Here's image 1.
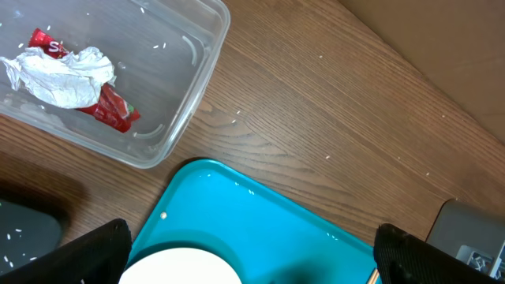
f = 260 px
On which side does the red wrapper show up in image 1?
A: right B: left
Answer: B
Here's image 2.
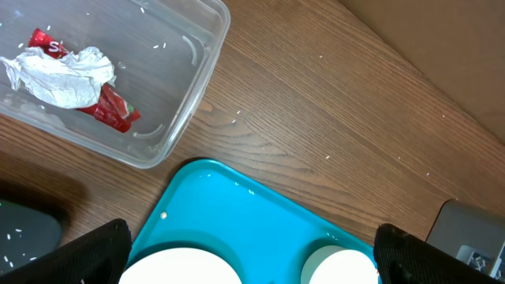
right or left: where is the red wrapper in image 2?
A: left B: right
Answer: A
